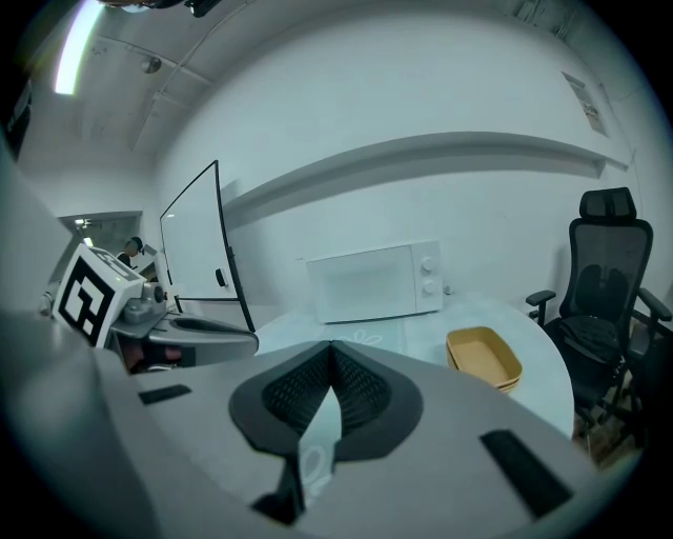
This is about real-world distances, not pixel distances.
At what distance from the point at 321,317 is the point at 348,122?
92.2cm

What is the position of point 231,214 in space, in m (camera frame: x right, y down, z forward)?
(-0.879, -0.434, 1.172)

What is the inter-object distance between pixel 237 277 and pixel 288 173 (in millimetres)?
672

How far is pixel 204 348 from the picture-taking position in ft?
0.327

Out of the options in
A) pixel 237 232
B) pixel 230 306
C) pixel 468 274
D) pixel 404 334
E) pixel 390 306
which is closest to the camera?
pixel 404 334

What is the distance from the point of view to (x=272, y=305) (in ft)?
3.919

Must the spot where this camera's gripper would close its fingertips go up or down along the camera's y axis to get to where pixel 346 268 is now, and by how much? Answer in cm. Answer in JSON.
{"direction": "up", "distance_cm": 4.1}

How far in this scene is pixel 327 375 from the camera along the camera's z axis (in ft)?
0.312

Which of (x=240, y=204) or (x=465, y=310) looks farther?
(x=240, y=204)

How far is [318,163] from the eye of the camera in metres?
0.751

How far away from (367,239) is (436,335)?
610 mm

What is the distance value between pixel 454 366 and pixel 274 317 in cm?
123.6

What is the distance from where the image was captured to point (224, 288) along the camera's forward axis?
0.892 m

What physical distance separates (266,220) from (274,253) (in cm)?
24.5

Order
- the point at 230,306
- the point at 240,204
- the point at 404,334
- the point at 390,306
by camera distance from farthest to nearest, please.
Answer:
the point at 230,306 → the point at 240,204 → the point at 390,306 → the point at 404,334

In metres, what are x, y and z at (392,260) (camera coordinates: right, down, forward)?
(0.182, -0.015, 0.488)

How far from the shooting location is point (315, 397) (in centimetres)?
8.1

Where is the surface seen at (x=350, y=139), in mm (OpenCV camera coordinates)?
(73, -613, 653)

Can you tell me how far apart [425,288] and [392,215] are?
0.485 meters

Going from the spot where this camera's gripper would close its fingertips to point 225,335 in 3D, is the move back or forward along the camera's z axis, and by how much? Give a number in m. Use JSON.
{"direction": "forward", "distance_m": 0.023}

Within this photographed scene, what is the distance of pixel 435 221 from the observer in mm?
743

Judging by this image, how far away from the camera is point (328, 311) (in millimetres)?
569

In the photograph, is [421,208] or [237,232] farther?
[237,232]

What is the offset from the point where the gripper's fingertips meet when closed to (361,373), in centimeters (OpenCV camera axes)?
(2.0, 0.1, -3.7)

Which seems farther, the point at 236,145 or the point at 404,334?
the point at 236,145

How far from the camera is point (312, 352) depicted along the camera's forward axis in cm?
8.7

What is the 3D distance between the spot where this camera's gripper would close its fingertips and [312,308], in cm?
69.6
